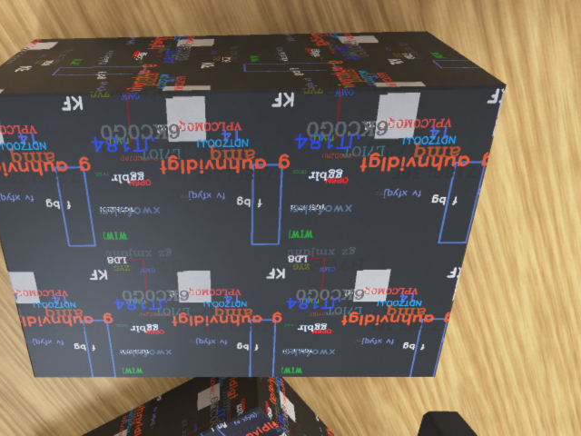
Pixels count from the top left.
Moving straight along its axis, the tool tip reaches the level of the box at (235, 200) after 5.9 cm.
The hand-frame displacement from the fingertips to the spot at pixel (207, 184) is 1.1 cm to the right, 2.7 cm up and 5.9 cm forward.
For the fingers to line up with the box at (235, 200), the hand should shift 1.9 cm to the right.
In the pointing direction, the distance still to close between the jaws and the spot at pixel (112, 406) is 12.8 cm.
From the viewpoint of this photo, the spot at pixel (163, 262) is 16.6 cm away.
